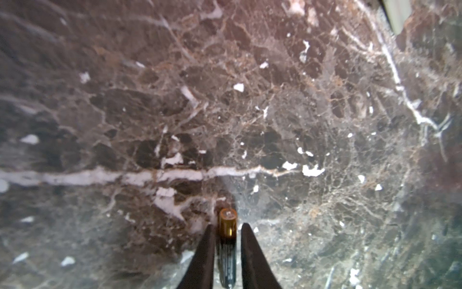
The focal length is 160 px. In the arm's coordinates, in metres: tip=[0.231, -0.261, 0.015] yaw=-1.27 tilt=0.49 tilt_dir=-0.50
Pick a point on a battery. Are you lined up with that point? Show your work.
Battery: pixel (228, 215)
Where the gripper would land: (224, 233)
Error right in the image ≈ 0.002 m
Error up in the image ≈ 0.011 m
Image right, in the arm's axes = (cos(yaw), sin(yaw)) = (cos(-1.27), sin(-1.27)) = (0.296, -0.955)
Image up, in the arm's axes = (-sin(yaw), cos(yaw)) = (0.955, 0.296)
Move = error right · image right + error up · image up = 0.002 · (0.296, -0.955) + 0.011 · (0.955, 0.296) = (0.011, 0.001) m
New position = tip + move = (0.231, -0.261) + (0.011, 0.001) = (0.242, -0.260) m
Length of the move = √(0.011² + 0.001²) = 0.011 m
Lined up (within 0.02 m)? 0.011 < 0.02, so yes
